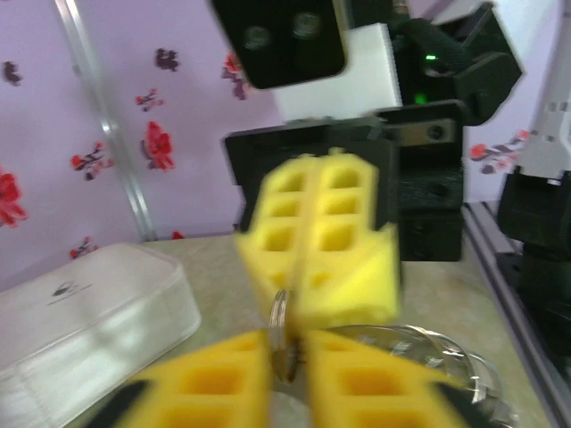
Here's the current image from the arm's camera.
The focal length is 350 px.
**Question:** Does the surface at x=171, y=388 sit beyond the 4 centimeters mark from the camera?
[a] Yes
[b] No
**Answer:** a

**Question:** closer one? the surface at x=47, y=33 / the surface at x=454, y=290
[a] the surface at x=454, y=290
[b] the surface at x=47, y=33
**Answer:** a

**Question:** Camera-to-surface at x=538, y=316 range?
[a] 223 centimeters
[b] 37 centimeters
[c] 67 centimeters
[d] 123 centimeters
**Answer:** b

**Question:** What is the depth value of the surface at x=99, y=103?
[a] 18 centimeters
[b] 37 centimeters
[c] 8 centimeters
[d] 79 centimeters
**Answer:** d

